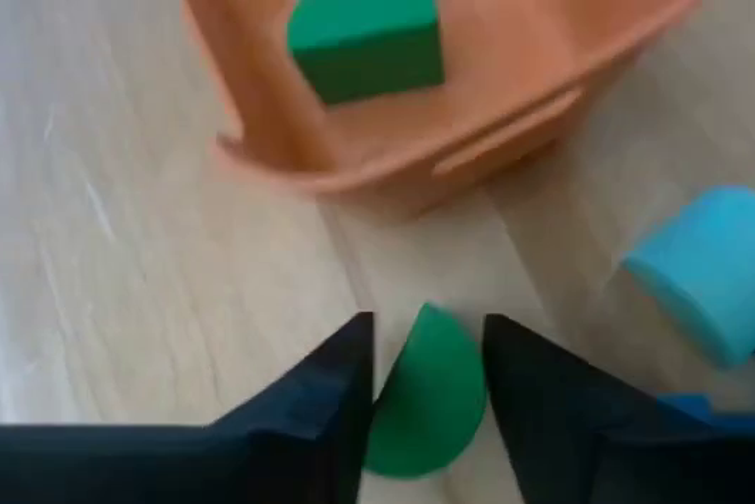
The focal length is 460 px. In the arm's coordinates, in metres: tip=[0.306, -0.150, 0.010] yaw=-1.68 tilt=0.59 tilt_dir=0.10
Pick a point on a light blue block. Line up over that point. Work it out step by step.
Light blue block: at (732, 271)
Where the gripper would land: (430, 341)
Offset right in the image ≈ 0.068 m
Offset up in the image ≈ 0.014 m
Image right, in the arm's axes = (cos(yaw), sin(yaw)) = (cos(-1.68), sin(-1.68)) = (-0.109, -0.994)
Image up, in the arm's axes = (-sin(yaw), cos(yaw)) = (0.994, -0.109)
Move = offset right × image right + offset up × image up = 0.068 × (-0.109, -0.994) + 0.014 × (0.994, -0.109) = (0.007, -0.069) m
New position = tip + move = (0.306, -0.150) + (0.007, -0.069) = (0.313, -0.219) m
Distance to move = √(0.007² + (-0.069)²) = 0.069 m
Lined up already (within 0.02 m)? 0.069 ≥ 0.02, so no
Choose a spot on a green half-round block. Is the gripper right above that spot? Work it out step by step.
Green half-round block: at (420, 399)
Where the gripper would land: (430, 341)
Offset right in the image ≈ -0.003 m
Offset up in the image ≈ -0.012 m
Image right, in the arm's axes = (cos(yaw), sin(yaw)) = (cos(-1.68), sin(-1.68)) = (-0.109, -0.994)
Image up, in the arm's axes = (-sin(yaw), cos(yaw)) = (0.994, -0.109)
Move = offset right × image right + offset up × image up = -0.003 × (-0.109, -0.994) + (-0.012) × (0.994, -0.109) = (-0.012, 0.004) m
New position = tip + move = (0.306, -0.150) + (-0.012, 0.004) = (0.294, -0.146) m
Distance to move = √((-0.012)² + 0.004²) = 0.013 m
Lined up (within 0.02 m)? 0.013 < 0.02, so yes
